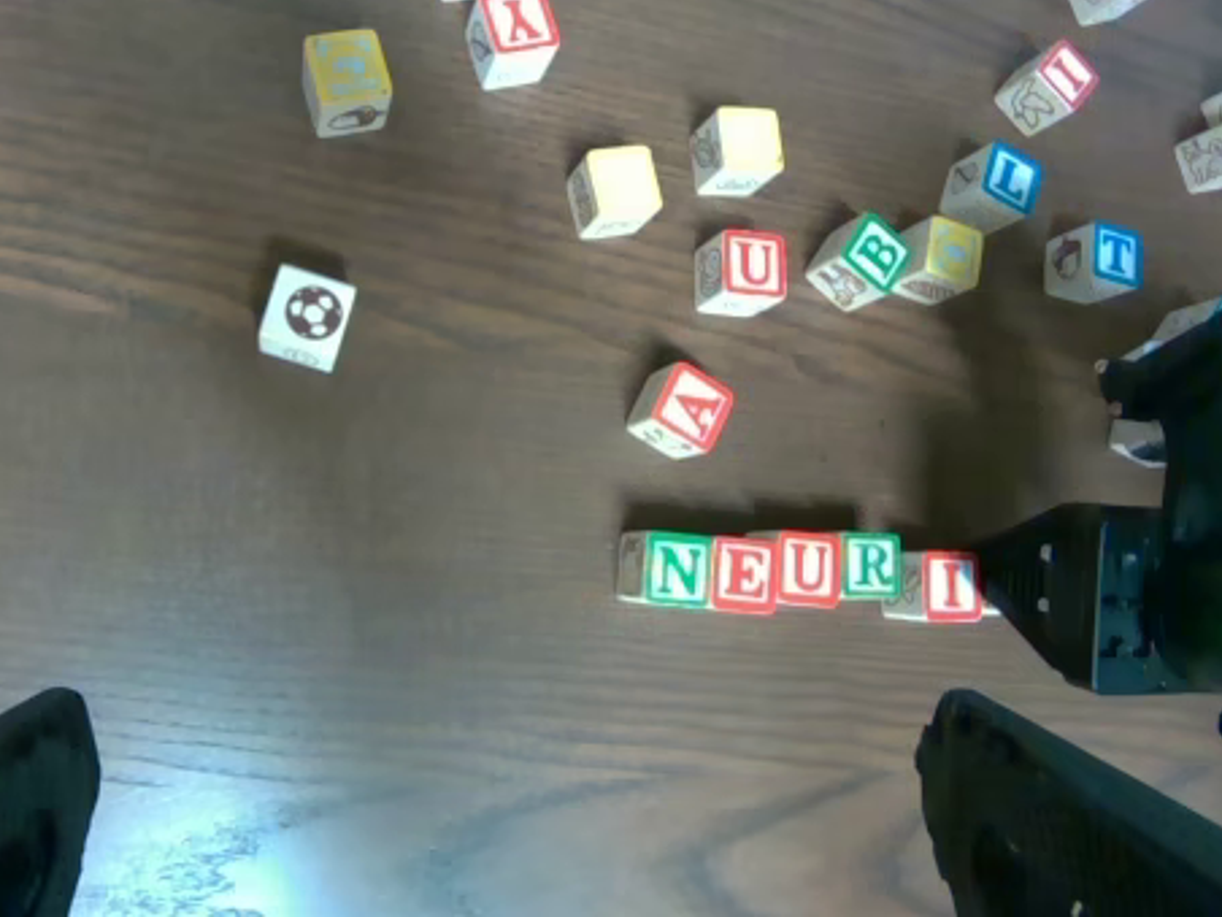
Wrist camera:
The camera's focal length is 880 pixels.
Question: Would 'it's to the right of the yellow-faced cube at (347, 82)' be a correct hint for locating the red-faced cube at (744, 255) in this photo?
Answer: Yes.

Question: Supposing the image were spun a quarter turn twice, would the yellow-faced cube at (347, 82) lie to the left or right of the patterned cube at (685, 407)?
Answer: Right.

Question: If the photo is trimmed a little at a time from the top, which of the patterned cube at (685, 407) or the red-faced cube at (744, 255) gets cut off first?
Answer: The red-faced cube.

